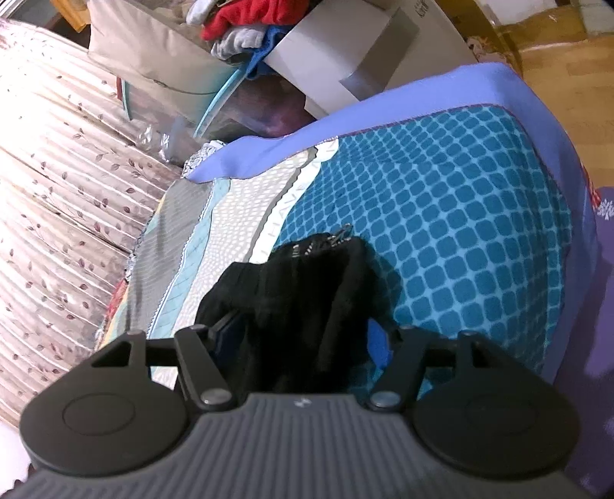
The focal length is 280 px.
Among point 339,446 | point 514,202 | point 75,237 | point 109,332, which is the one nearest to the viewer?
point 339,446

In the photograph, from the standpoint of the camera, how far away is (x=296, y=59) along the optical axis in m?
0.334

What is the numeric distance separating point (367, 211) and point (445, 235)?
0.066m

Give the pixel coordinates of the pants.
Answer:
(307, 292)

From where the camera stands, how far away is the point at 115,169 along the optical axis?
114.0cm

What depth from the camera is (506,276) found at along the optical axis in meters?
0.102

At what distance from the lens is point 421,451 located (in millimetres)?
39

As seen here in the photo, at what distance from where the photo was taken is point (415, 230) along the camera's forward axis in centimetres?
14.6

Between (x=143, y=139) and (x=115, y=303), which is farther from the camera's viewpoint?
(x=143, y=139)

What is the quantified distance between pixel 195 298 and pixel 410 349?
43.4cm

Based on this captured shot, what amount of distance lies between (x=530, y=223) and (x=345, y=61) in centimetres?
31.5

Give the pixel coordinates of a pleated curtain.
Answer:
[58, 192]

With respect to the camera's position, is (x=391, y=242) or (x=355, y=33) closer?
(x=391, y=242)

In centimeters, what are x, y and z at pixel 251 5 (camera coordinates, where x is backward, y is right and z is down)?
(-28.2, -6.9, -33.2)

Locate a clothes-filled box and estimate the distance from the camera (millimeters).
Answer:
(345, 50), 306 millimeters

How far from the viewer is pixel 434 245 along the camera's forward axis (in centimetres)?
13.3

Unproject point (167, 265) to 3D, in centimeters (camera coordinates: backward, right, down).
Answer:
(-60.8, -31.1, 4.1)

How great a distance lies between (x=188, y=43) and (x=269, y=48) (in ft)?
0.715

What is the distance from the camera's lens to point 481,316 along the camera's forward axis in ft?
0.332

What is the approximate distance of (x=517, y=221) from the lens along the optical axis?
107mm
